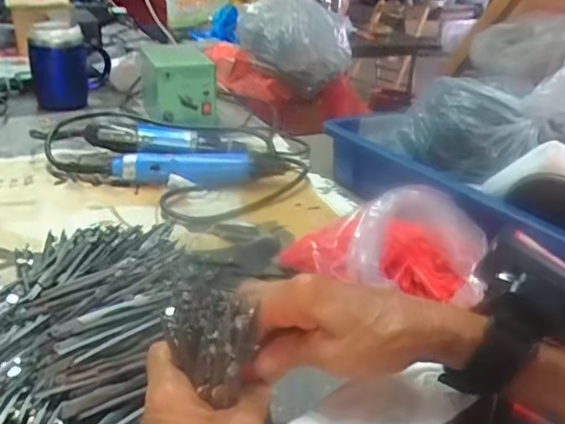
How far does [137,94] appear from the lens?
95.1 cm

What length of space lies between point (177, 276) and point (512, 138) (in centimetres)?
36.5

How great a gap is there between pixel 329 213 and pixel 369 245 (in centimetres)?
21.0

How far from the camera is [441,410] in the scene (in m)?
0.33

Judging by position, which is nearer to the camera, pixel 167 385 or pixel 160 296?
pixel 167 385

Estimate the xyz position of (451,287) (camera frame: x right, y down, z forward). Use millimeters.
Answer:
(141, 63, 473)

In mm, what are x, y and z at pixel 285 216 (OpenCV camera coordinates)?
(3, 5, 656)

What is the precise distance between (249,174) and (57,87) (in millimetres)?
397

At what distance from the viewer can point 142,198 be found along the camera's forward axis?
2.110 ft

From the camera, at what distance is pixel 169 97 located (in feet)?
2.66

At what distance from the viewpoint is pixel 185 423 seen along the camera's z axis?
275mm

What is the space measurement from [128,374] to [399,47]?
232.1cm

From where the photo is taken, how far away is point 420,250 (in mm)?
491

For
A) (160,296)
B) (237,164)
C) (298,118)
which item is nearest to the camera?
(160,296)

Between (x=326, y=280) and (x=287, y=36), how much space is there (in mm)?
751

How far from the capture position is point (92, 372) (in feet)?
1.21

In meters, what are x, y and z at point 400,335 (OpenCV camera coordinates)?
(0.061, 0.064, 0.295)

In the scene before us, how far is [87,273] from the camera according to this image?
45.7cm

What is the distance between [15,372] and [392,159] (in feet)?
1.40

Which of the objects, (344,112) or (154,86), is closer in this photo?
(154,86)

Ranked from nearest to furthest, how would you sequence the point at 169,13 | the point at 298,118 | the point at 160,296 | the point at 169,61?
the point at 160,296, the point at 169,61, the point at 298,118, the point at 169,13

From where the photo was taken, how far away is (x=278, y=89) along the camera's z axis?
1.03 m

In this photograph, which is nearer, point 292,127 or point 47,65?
point 47,65
